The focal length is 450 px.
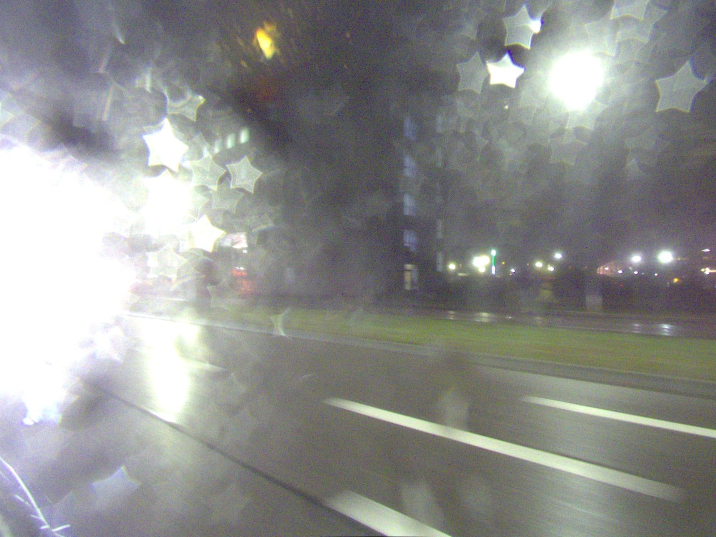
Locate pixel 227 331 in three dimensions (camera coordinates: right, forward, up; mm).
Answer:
(-3507, 12172, -1655)

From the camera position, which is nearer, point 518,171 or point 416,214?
point 518,171

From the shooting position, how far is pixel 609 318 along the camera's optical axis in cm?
1832

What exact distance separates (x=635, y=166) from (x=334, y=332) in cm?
1689

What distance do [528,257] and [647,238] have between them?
1645 inches

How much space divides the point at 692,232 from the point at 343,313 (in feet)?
52.0

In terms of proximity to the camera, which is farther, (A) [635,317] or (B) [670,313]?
(B) [670,313]

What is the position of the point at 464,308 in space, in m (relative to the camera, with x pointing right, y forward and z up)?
(5.60, 23.25, -2.07)

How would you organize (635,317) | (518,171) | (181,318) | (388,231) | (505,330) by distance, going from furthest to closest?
(388,231) > (518,171) > (635,317) > (181,318) > (505,330)

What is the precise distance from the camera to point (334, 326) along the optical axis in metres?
11.2

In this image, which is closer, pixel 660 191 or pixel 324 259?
pixel 660 191

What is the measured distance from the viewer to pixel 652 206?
19612 mm

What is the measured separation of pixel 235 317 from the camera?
14269mm

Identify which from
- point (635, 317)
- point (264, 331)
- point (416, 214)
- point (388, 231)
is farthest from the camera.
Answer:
point (416, 214)

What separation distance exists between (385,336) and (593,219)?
1542 centimetres

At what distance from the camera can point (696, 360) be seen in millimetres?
6212

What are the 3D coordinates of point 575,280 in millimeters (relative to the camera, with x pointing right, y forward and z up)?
(24104, 48385, -1310)

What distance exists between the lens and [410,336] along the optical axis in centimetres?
934

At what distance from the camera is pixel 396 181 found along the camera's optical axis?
47622 millimetres

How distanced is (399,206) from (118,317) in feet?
114

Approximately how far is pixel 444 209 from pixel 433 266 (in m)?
7.34

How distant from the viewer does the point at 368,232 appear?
145ft

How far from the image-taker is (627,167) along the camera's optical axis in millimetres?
19530
